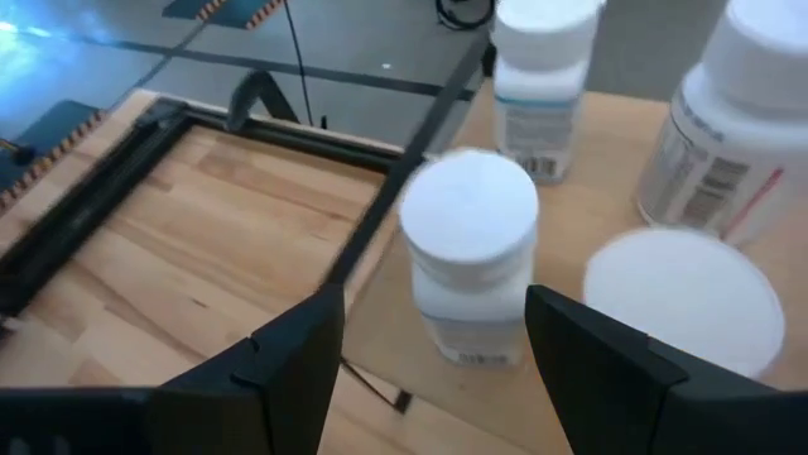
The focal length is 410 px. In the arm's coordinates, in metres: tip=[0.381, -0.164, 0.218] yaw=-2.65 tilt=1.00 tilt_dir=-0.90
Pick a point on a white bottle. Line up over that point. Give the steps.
White bottle: pixel (470, 204)
Going straight down, the gripper lands at: (458, 340)
Gap right in the image ≈ 0.011 m
Gap up in the image ≈ 0.026 m
Image right, in the arm's axes = (cos(yaw), sin(yaw)) = (cos(-2.65), sin(-2.65)) = (-0.882, -0.472)
Image up, in the arm's axes = (-sin(yaw), cos(yaw)) = (0.472, -0.882)
Move = gap right × image right + gap up × image up = 0.011 × (-0.882, -0.472) + 0.026 × (0.472, -0.882) = (0.003, -0.028) m
Target = tip + move = (0.381, -0.164) + (0.003, -0.028) = (0.384, -0.192) m
Length of the move = √(0.003² + (-0.028)²) = 0.028 m
Already lined up (within 0.02 m)? 0.028 ≥ 0.02, so no
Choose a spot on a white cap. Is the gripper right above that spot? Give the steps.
White cap: pixel (755, 51)
Going straight down, the gripper lands at: (458, 340)
Gap right in the image ≈ 0.096 m
Gap up in the image ≈ 0.061 m
Image right, in the arm's axes = (cos(yaw), sin(yaw)) = (cos(-2.65), sin(-2.65)) = (-0.882, -0.472)
Image up, in the arm's axes = (-sin(yaw), cos(yaw)) = (0.472, -0.882)
Move = gap right × image right + gap up × image up = 0.096 × (-0.882, -0.472) + 0.061 × (0.472, -0.882) = (-0.056, -0.099) m
Target = tip + move = (0.381, -0.164) + (-0.056, -0.099) = (0.325, -0.263) m
Length of the move = √((-0.056)² + (-0.099)²) = 0.114 m
Lined up (within 0.02 m)? 0.114 ≥ 0.02, so no
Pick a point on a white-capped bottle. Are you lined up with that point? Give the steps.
White-capped bottle: pixel (543, 36)
Going straight down, the gripper lands at: (458, 340)
Gap right in the image ≈ 0.046 m
Gap up in the image ≈ 0.103 m
Image right, in the arm's axes = (cos(yaw), sin(yaw)) = (cos(-2.65), sin(-2.65)) = (-0.882, -0.472)
Image up, in the arm's axes = (-sin(yaw), cos(yaw)) = (0.472, -0.882)
Move = gap right × image right + gap up × image up = 0.046 × (-0.882, -0.472) + 0.103 × (0.472, -0.882) = (0.008, -0.113) m
Target = tip + move = (0.381, -0.164) + (0.008, -0.113) = (0.389, -0.277) m
Length of the move = √(0.008² + (-0.113)²) = 0.113 m
Lined up (within 0.02 m)? 0.113 ≥ 0.02, so no
